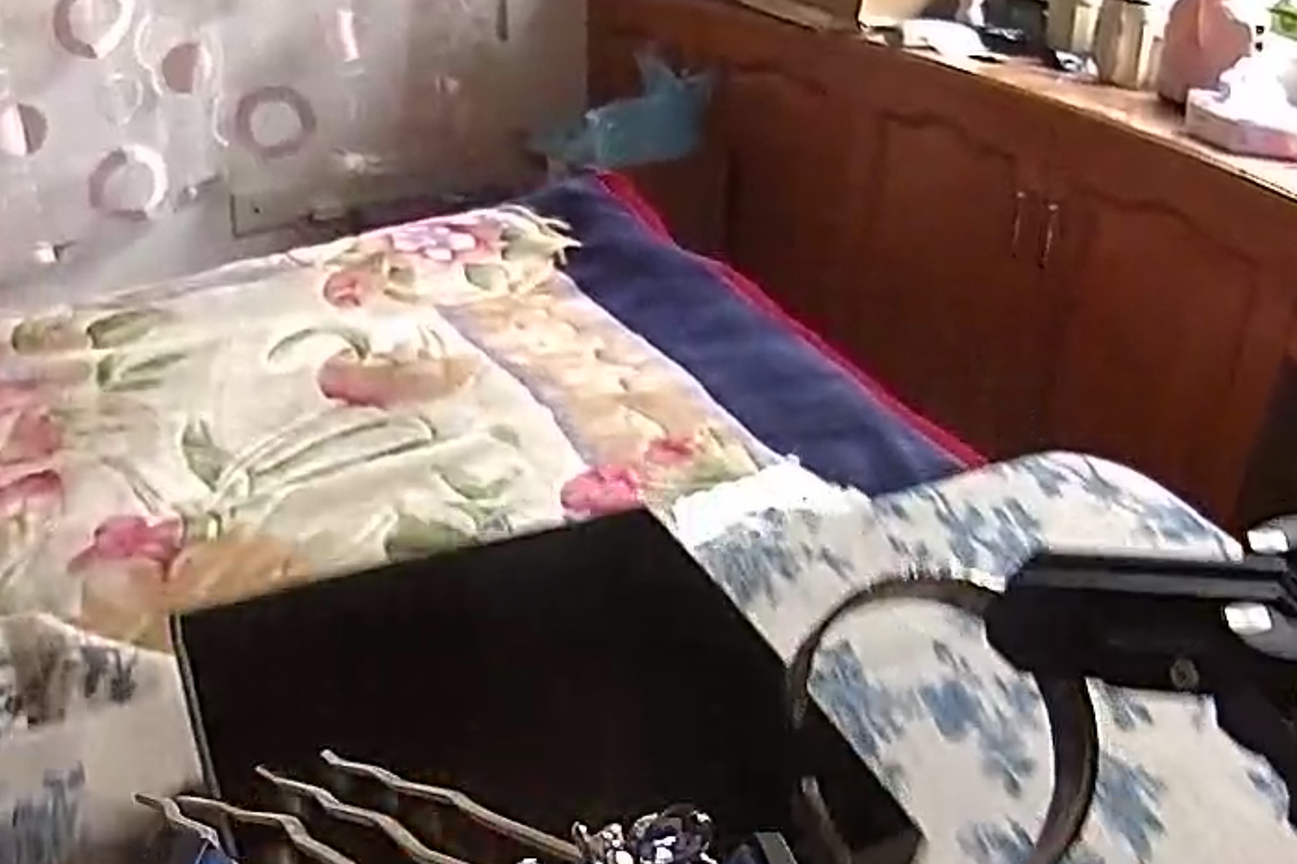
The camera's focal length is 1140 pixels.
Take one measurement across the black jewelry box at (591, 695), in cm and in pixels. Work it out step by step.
Physical span ≈ 15.5 cm
Edges: (186, 613), (848, 747)
Span in the image = √((848 - 186)² + (747 - 613)²) = 675 px
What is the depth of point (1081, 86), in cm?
135.4
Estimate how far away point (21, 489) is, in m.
0.96
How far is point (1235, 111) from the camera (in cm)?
108.0
